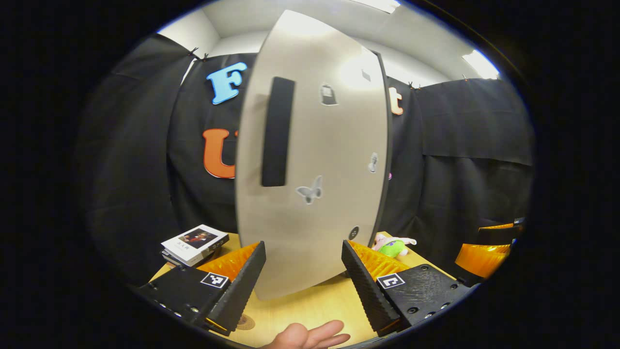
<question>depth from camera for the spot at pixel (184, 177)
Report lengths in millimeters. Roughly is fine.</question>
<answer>I'd say 671mm.</answer>
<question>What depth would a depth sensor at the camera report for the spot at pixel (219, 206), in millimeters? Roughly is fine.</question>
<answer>Around 725mm.</answer>
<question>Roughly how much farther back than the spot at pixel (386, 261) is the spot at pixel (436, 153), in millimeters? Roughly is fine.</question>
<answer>Looks like 740mm.</answer>
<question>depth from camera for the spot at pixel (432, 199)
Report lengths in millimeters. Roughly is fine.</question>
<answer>The camera is 852mm from the spot at pixel (432, 199).</answer>
